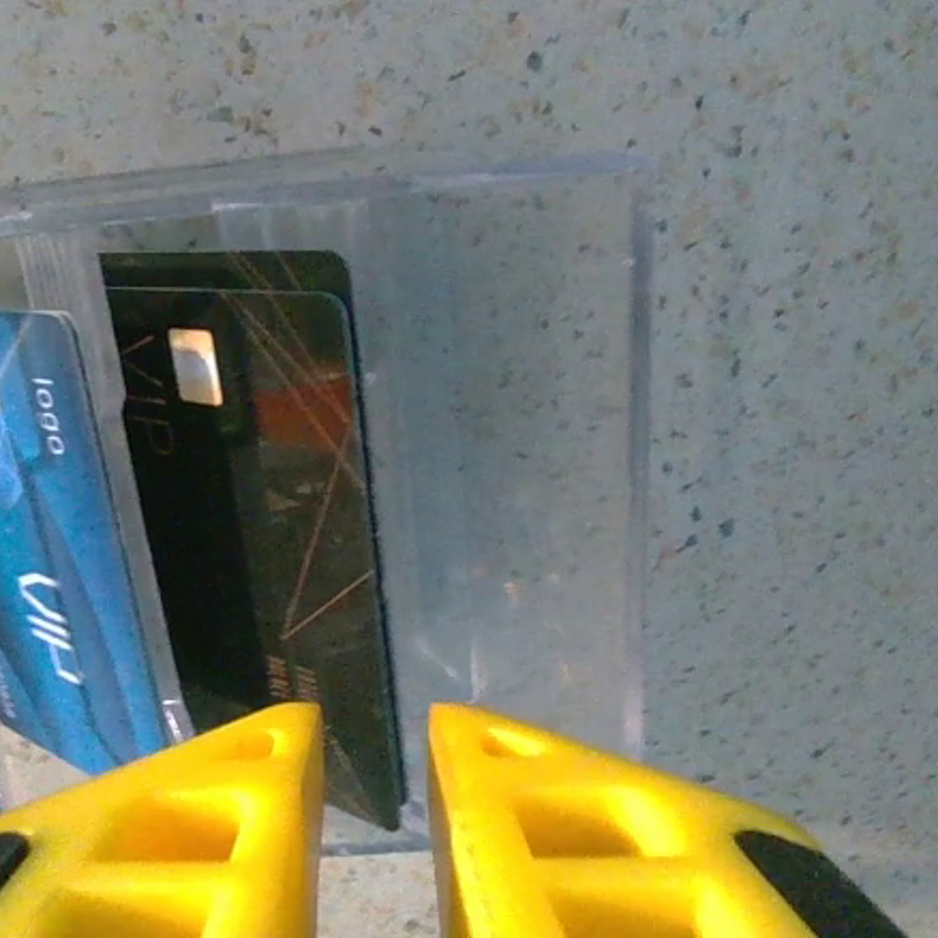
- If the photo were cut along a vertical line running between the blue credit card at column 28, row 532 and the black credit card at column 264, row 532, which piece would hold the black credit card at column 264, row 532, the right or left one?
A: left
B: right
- B
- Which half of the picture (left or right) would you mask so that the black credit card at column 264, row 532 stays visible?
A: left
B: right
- B
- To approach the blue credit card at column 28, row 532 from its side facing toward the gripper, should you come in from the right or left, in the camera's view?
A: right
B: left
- A
